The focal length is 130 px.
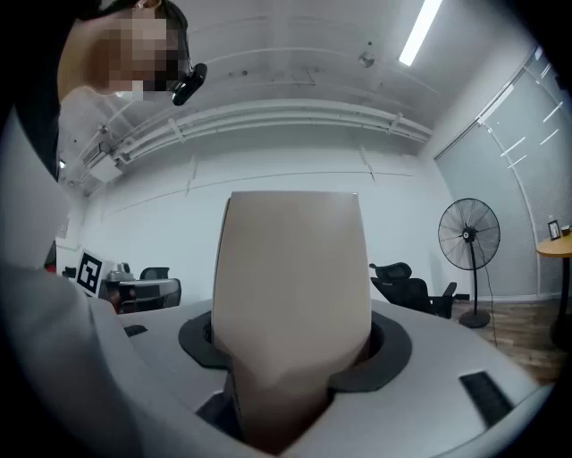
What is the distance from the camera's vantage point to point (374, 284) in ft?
3.301

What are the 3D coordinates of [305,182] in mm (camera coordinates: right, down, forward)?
(196, -522, 1533)

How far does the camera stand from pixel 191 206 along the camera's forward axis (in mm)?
1396

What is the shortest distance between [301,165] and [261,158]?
0.537 m

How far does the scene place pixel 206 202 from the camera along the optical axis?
1413 millimetres

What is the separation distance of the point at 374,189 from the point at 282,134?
1.514 meters

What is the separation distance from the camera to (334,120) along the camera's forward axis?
4.641 feet

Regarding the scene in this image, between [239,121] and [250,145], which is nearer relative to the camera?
[239,121]

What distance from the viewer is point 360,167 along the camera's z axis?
1.653 m

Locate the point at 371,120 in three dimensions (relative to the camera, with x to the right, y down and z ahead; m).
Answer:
(1.121, -1.450, 1.368)

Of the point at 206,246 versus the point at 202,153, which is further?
the point at 202,153

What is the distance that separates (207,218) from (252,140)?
1.275 meters

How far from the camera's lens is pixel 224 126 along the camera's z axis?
1.311m

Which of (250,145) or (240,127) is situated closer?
(240,127)

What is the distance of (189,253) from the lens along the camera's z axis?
125.1 centimetres

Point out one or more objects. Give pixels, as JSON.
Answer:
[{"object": "folder", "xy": [290, 305]}]

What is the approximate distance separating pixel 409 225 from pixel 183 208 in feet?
9.492

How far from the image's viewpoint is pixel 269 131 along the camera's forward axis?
5.888ft
